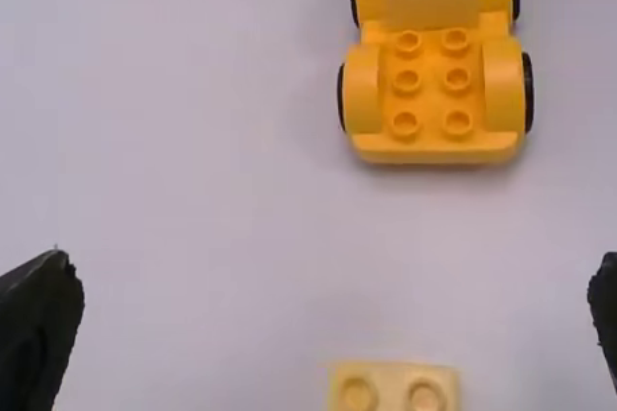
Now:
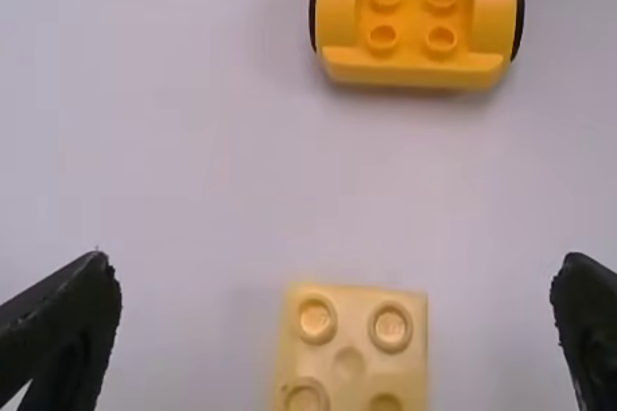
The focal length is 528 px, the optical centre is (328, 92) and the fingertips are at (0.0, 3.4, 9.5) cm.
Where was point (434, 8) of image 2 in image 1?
[451, 91]
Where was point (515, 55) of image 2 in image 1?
[529, 128]
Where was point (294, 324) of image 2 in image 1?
[339, 403]
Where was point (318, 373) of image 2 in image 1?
out of view
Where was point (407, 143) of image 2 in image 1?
[435, 217]
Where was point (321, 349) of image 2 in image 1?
out of view
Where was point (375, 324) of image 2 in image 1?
[410, 399]
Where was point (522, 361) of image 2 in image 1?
out of view
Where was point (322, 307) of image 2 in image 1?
[363, 386]
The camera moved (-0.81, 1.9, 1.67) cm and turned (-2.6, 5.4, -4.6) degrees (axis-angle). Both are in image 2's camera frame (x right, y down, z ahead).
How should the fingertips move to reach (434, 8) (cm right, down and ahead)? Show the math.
Match in image 1: (451, 91)
Lens distortion: small
Without the rotation = (451, 91) rotated by (2.6, -5.4, 4.6) degrees = (400, 75)
Parallax in y = 75 − 8 = 67 px
Pixels from centre = 75 − 92 = -17 px
Depth = (focal length × move down − pixels from centre × move ahead) / parallax = (528 × 1.9 − (-17) × 1.67) / 67 = (1003.2 − (-28.39)) / 67 = 1031.59 / 67 = 15.4 cm
Right of the camera = (x − centre x) × depth / focal length = (434 − 328) × 15.4 / 528 = 3.1 cm
Down from the camera = (y − centre y) × depth / focal length = (8 − 92) × 15.4 / 528 = -2.5 cm
Offset = (right, down, depth) − fingertips = (3.1, -2.5, 15.4) − (0.0, 3.4, 9.5) = (3.1, -5.9, 5.9) cm
Would closing now pinch that exact spot? no
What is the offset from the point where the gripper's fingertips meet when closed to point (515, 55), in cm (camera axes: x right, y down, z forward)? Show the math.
Match in image 1: (529, 128)
Lens distortion: small
Without the rotation = (529, 128) rotated by (2.6, -5.4, 4.6) degrees = (471, 117)
Parallax in y = 117 − 55 = 62 px
Pixels from centre = 117 − 92 = 25 px
Depth = (focal length × move down − pixels from centre × move ahead) / parallax = (528 × 1.9 − 25 × 1.67) / 62 = (1003.2 − 41.75) / 62 = 961.45 / 62 = 15.5 cm
Right of the camera = (x − centre x) × depth / focal length = (515 − 328) × 15.5 / 528 = 5.5 cm
Down from the camera = (y − centre y) × depth / focal length = (55 − 92) × 15.5 / 528 = -1.1 cm
Offset = (right, down, depth) − fingertips = (5.5, -1.1, 15.5) − (0.0, 3.4, 9.5) = (5.5, -4.5, 6.0) cm
Would closing now pinch that exact spot? no
